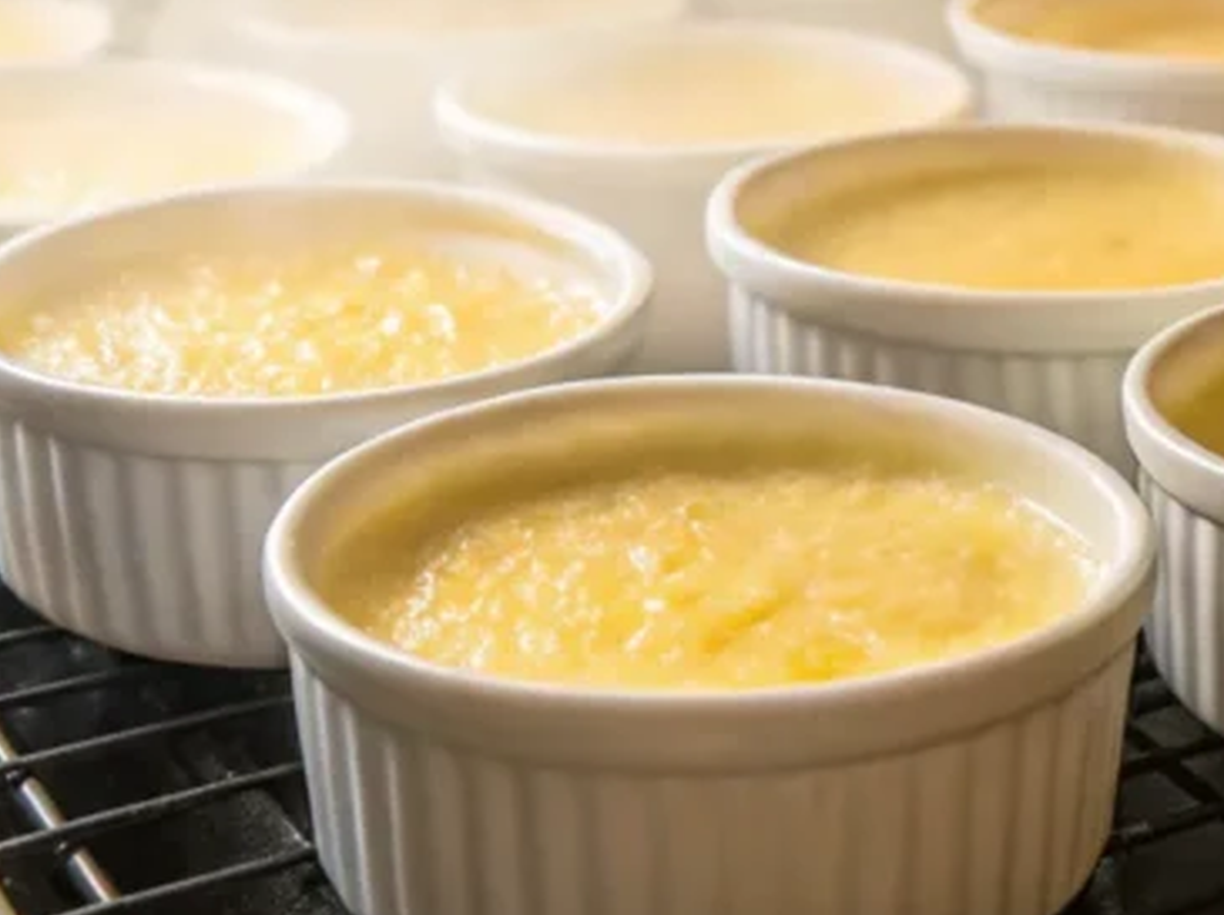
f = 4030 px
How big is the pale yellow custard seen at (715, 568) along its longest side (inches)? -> The overall length of the pale yellow custard seen at (715, 568) works out to 3.3 inches.
